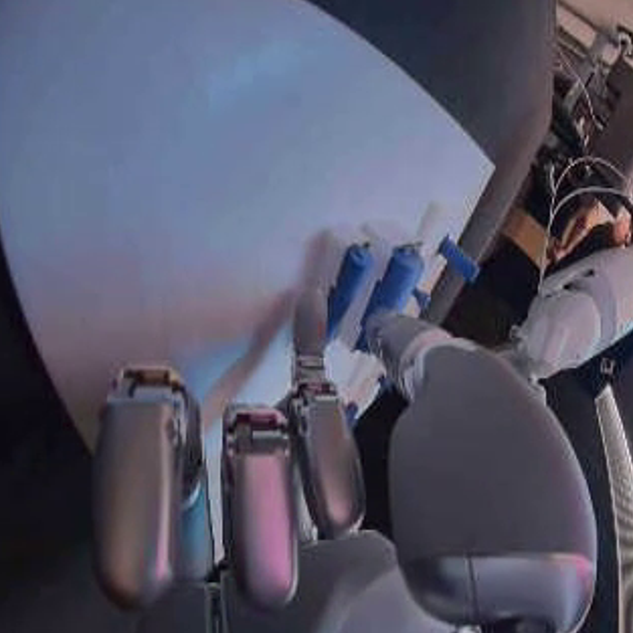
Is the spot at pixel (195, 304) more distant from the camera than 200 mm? no
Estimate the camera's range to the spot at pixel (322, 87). around 83 mm
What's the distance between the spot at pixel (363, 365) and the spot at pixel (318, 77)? around 236 mm
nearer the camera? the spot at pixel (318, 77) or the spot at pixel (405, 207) the spot at pixel (318, 77)
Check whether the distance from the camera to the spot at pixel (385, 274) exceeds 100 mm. yes
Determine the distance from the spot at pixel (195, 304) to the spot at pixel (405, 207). around 134 mm
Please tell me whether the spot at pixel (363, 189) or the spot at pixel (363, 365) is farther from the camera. the spot at pixel (363, 365)
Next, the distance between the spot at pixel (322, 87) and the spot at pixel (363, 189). around 52 mm
